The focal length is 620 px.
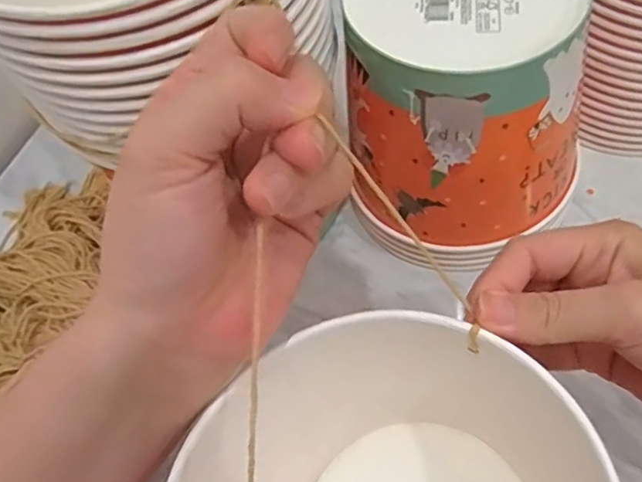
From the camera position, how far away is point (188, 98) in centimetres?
18.7

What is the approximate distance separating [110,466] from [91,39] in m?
0.163

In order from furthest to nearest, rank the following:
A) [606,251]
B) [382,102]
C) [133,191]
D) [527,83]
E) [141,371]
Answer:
[382,102]
[527,83]
[606,251]
[141,371]
[133,191]

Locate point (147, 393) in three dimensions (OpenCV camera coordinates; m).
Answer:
(-0.060, 0.054, 0.223)

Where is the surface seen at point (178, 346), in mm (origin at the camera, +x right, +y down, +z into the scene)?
(-47, 36, 213)

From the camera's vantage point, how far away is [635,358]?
21.7 centimetres

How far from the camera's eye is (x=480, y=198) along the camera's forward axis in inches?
13.97

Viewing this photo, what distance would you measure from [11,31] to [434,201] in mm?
222

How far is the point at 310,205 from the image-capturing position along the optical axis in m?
0.220

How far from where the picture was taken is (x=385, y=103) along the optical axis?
331 mm

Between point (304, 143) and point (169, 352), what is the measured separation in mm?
84

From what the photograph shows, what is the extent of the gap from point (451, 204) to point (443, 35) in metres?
0.095

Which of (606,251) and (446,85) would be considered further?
(446,85)

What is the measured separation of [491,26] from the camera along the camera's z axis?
1.049 ft

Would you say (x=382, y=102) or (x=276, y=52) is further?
(x=382, y=102)

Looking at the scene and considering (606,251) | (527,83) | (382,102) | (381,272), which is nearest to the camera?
(606,251)

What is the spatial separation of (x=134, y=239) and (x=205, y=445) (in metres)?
0.092

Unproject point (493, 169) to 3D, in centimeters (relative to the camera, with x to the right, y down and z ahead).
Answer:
(9.7, -4.0, 33.9)

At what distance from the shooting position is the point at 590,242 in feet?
0.810

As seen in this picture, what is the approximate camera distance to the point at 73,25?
0.816 feet

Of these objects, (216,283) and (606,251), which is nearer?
(216,283)

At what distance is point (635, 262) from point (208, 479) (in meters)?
0.191

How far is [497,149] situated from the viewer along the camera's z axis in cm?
32.7
